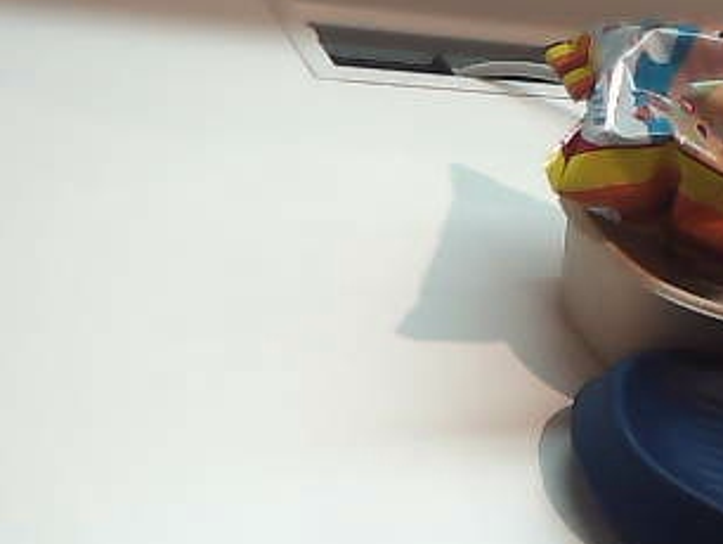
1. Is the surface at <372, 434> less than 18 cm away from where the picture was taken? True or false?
False
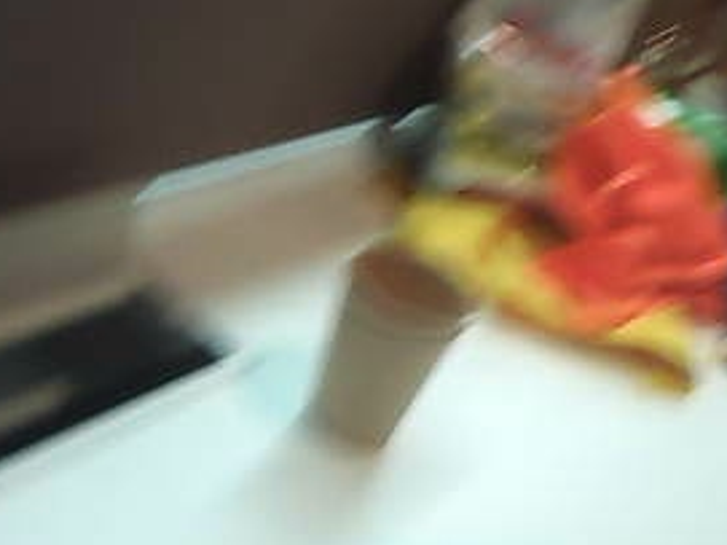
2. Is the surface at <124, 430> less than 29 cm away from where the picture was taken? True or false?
False
